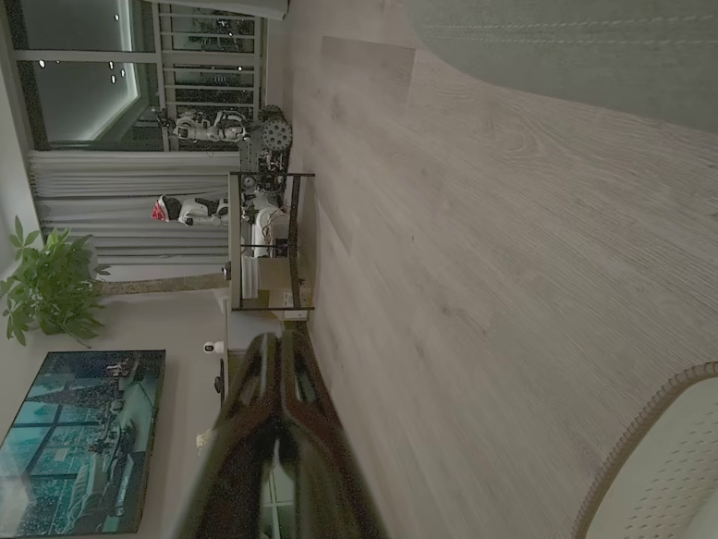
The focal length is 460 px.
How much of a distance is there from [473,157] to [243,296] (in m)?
1.823

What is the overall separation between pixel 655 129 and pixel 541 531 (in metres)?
0.618

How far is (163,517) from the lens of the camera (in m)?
1.852

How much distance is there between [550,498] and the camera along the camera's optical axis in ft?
2.547

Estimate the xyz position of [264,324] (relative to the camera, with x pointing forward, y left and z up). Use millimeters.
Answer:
(2547, 529, -318)

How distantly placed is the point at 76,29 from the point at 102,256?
70.60 inches

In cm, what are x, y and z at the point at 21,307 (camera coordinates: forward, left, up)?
(265.0, 216.7, -24.9)

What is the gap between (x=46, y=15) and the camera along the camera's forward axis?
10.278ft

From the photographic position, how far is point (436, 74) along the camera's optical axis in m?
1.102

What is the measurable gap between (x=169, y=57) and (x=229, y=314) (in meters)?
2.279

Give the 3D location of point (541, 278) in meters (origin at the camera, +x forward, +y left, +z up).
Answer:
(0.785, -0.278, -0.016)

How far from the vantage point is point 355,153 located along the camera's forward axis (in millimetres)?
1754

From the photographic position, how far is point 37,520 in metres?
1.701

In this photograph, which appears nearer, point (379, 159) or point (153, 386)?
point (379, 159)

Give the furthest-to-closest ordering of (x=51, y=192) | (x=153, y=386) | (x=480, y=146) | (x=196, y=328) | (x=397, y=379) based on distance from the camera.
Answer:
(x=51, y=192)
(x=196, y=328)
(x=153, y=386)
(x=397, y=379)
(x=480, y=146)

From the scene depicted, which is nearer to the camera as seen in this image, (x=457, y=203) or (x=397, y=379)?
(x=457, y=203)

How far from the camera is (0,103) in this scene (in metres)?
3.064

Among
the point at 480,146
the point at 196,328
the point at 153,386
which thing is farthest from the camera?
the point at 196,328

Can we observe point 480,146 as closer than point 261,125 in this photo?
Yes

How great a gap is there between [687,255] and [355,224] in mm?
1279

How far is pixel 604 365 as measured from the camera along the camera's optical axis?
2.197 ft

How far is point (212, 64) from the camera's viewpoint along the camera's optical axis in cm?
356.0

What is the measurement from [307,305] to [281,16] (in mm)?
2025
